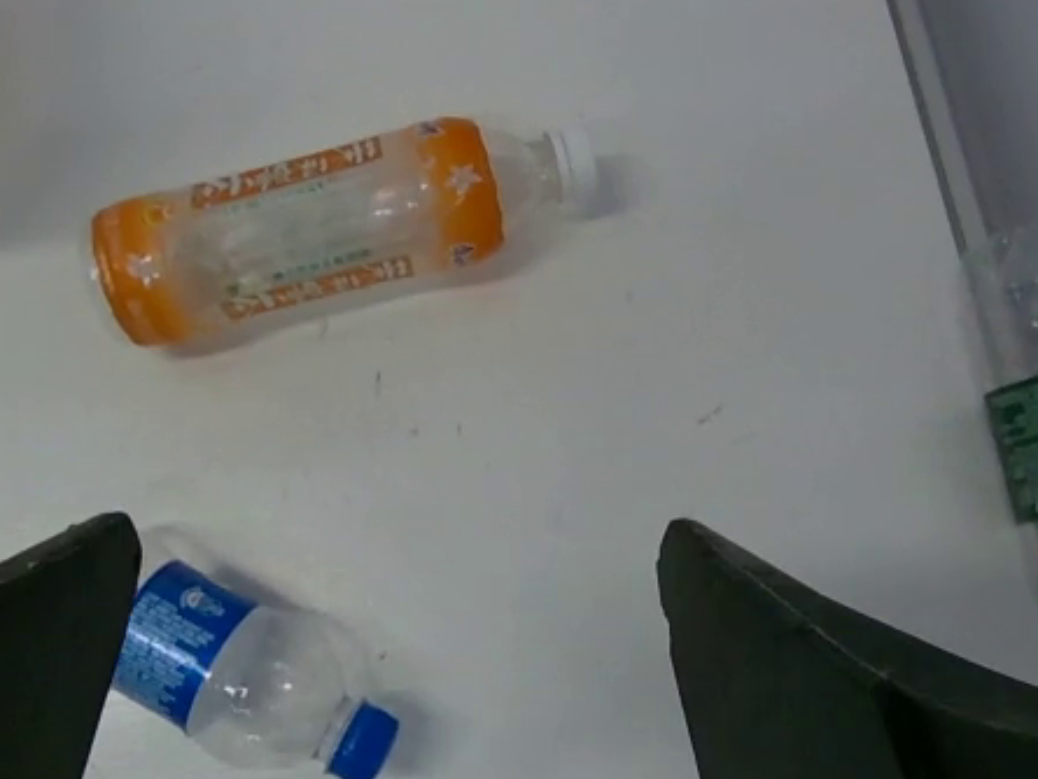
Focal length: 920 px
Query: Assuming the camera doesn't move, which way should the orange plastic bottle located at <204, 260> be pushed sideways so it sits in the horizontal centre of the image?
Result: Right
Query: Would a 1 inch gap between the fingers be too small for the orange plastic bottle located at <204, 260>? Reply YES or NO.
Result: YES
